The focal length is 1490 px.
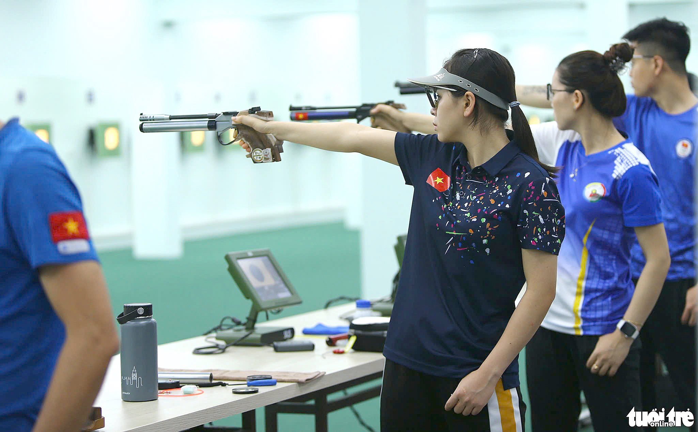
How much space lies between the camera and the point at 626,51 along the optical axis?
4566 millimetres

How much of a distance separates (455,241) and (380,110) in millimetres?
1952

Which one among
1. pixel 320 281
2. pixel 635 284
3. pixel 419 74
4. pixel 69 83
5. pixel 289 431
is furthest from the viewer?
pixel 69 83

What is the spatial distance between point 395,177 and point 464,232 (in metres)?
6.99

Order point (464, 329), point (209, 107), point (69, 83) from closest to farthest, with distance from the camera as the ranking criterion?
1. point (464, 329)
2. point (69, 83)
3. point (209, 107)

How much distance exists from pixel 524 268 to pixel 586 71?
1.23 metres

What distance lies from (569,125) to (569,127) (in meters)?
0.02

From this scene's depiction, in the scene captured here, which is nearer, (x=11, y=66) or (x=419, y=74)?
(x=419, y=74)

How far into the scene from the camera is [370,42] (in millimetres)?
10187

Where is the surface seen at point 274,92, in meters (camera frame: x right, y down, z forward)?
(-1.19, -1.99, 23.97)

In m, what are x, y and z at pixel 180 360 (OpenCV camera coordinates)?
(-0.55, 0.47, 4.90)

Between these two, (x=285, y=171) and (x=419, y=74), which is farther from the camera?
(x=285, y=171)

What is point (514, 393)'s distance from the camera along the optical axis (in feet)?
11.2

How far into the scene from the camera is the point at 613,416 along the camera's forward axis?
4.18 meters

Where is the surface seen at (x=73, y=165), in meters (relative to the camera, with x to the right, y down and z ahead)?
(-3.49, -0.63, 18.89)

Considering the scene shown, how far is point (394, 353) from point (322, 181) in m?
23.8

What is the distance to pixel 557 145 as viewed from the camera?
479 centimetres

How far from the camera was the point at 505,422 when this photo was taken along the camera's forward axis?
132 inches

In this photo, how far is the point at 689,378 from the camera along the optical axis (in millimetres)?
5133

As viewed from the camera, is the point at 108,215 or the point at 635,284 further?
the point at 108,215

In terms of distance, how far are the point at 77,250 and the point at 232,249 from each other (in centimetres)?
1761

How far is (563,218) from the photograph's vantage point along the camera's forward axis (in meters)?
3.28

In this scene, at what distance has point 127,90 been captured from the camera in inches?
779
